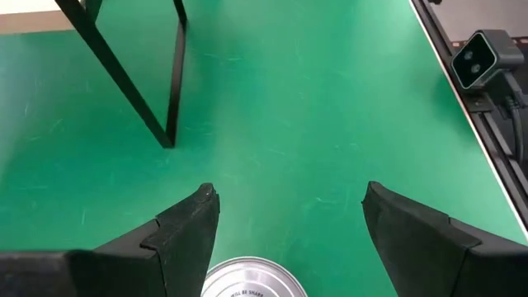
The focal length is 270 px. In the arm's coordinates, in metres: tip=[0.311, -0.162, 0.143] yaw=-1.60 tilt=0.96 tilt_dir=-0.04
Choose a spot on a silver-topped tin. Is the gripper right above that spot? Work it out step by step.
Silver-topped tin: at (251, 280)
Spot straight below the gripper: (276, 266)
Offset right in the picture ~ -0.019 m
Offset up in the picture ~ -0.017 m
Picture right, in the arm's axes = (cos(yaw), sin(yaw)) = (cos(-1.60), sin(-1.60)) = (-0.029, -1.000)
Picture up, in the arm's axes = (-sin(yaw), cos(yaw)) = (1.000, -0.029)
Move = offset right * picture right + offset up * picture up = -0.019 * (-0.029, -1.000) + (-0.017) * (1.000, -0.029) = (-0.016, 0.019) m
Goal = tip + move = (0.311, -0.162) + (-0.016, 0.019) = (0.295, -0.143) m
Distance to move = sqrt((-0.016)**2 + 0.019**2) = 0.025 m
Lined up (within 0.02 m)? 0.025 >= 0.02, so no
